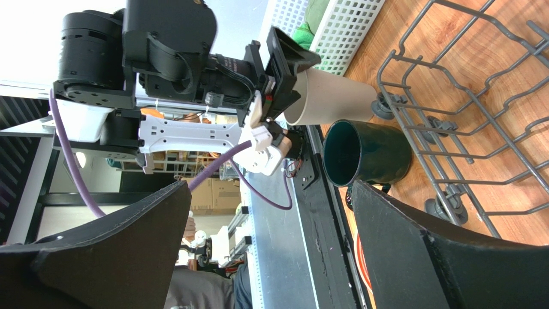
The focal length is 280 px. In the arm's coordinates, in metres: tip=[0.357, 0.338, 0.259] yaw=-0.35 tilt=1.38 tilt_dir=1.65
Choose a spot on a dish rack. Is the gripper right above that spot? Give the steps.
Dish rack: pixel (429, 128)
Going straight down, the gripper lands at: (522, 194)
Offset right in the image ≈ -0.034 m
Offset up in the image ≈ 0.065 m
Image right, in the arm's axes = (cos(yaw), sin(yaw)) = (cos(-0.35), sin(-0.35)) = (0.939, -0.343)
Image up, in the arm's axes = (-sin(yaw), cos(yaw)) = (0.343, 0.939)
Move = offset right · image right + offset up · image up = -0.034 · (0.939, -0.343) + 0.065 · (0.343, 0.939) = (-0.010, 0.073) m
Goal = tip + move = (0.357, 0.338) + (-0.010, 0.073) = (0.347, 0.411) m
Length of the move = √((-0.010)² + 0.073²) = 0.074 m
Lined up (within 0.02 m)? 0.074 ≥ 0.02, so no
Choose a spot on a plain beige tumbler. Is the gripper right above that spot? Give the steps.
Plain beige tumbler: pixel (336, 99)
Going straight down, the gripper lands at: (522, 194)
Offset right in the image ≈ -0.157 m
Offset up in the image ≈ 0.143 m
Image right, in the arm's axes = (cos(yaw), sin(yaw)) = (cos(-0.35), sin(-0.35)) = (0.939, -0.343)
Image up, in the arm's axes = (-sin(yaw), cos(yaw)) = (0.343, 0.939)
Move = offset right · image right + offset up · image up = -0.157 · (0.939, -0.343) + 0.143 · (0.343, 0.939) = (-0.098, 0.188) m
Goal = tip + move = (0.357, 0.338) + (-0.098, 0.188) = (0.259, 0.526) m
Length of the move = √((-0.098)² + 0.188²) = 0.212 m
Lined up (within 0.02 m)? 0.212 ≥ 0.02, so no
